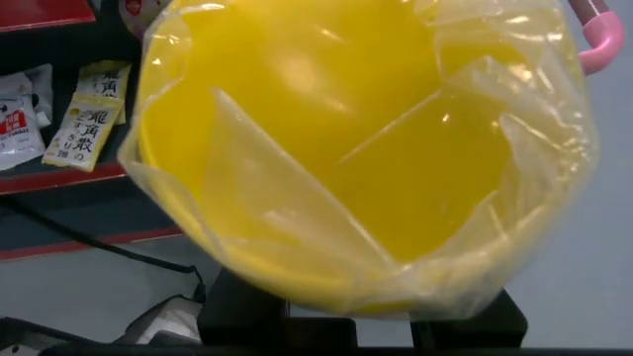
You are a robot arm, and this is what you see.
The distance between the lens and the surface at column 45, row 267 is 118 cm.
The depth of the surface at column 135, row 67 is 81 cm.
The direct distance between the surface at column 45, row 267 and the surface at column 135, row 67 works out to 88 cm.
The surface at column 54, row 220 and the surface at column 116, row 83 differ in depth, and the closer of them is the surface at column 116, row 83.
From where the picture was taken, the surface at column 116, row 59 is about 85 cm away.
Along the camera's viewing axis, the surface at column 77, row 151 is 74 cm out.
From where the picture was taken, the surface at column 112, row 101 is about 79 cm away.
